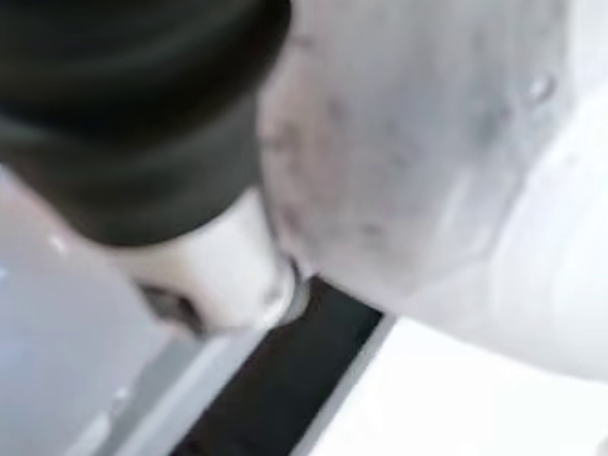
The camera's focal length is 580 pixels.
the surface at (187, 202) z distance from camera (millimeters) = 90
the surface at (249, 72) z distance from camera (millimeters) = 77
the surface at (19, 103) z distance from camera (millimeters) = 75
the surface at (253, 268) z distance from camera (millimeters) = 110
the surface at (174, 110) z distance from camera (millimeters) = 76
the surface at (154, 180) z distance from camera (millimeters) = 83
